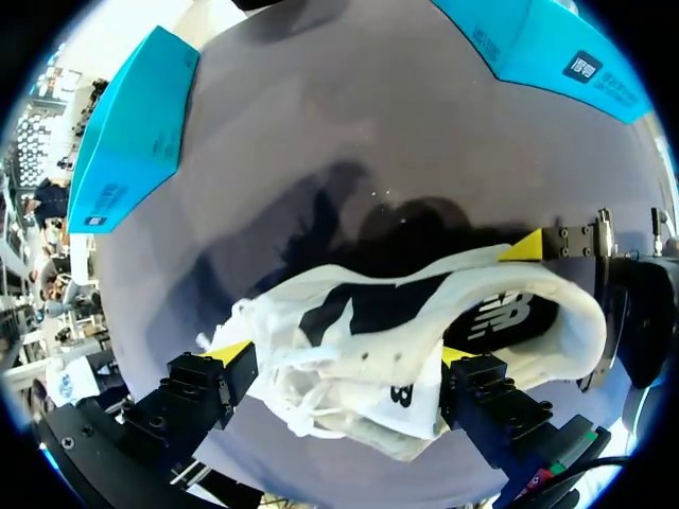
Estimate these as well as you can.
In the real scene, the spot at pixel 253,408 and the spot at pixel 348,363 are separated by 9.1 inches, point to point.
In camera coordinates, the spot at pixel 441,177 has a depth of 6.4 inches.
Seen from the camera, the spot at pixel 253,408 lies at a depth of 9.1 inches.
The distance between the lens and the spot at pixel 246,200 is 8.3 inches.
Seen from the camera, the spot at pixel 412,365 lies at a depth of 3.1 inches.
Along the camera's viewing axis, the spot at pixel 441,229 is 6.5 inches out.
Checking the spot at pixel 500,193 against the spot at pixel 348,363, the one with less depth is the spot at pixel 348,363.
